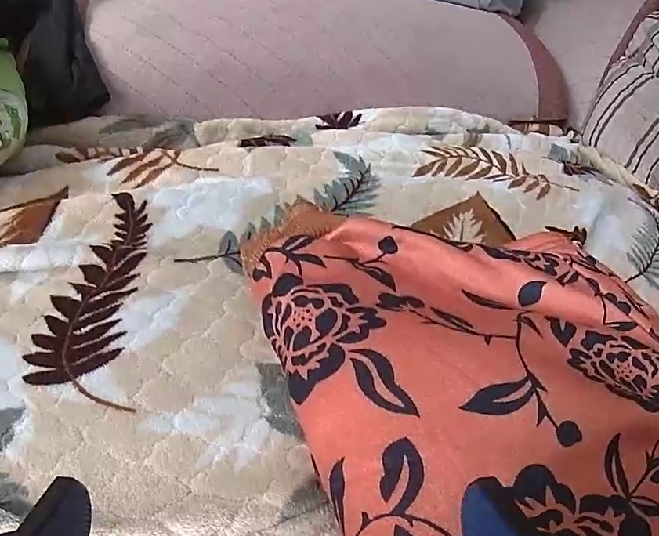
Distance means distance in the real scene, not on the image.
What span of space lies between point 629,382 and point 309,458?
0.168 meters

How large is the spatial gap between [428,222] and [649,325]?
0.217 m

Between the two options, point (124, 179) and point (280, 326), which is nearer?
point (280, 326)

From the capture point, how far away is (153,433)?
212mm

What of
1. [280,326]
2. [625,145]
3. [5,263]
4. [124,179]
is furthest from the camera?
[625,145]

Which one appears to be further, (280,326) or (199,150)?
(199,150)

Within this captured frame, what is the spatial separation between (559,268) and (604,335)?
6.6 cm

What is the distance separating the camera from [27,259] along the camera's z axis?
0.302 metres

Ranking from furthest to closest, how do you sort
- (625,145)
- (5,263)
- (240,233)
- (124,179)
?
(625,145) > (124,179) > (240,233) > (5,263)

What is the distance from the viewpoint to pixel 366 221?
0.284 meters

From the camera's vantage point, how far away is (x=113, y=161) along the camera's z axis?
44.1cm

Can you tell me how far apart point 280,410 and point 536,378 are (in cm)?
12.6

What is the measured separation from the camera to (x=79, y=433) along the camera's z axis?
204 millimetres

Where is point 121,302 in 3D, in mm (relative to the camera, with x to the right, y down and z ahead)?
(-133, 19, 289)

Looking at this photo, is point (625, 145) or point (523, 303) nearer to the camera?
point (523, 303)

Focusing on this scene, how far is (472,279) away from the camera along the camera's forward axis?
0.275 metres

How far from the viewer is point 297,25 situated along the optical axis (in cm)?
55.3

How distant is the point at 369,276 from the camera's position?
25.3 cm

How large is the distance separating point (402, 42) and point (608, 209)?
1.108ft

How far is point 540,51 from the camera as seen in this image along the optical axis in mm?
702

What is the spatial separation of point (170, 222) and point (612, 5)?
2.816ft

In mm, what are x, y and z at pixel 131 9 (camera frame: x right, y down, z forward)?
(-228, -332, 498)

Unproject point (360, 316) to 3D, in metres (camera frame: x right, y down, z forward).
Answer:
(0.014, 0.022, 0.216)
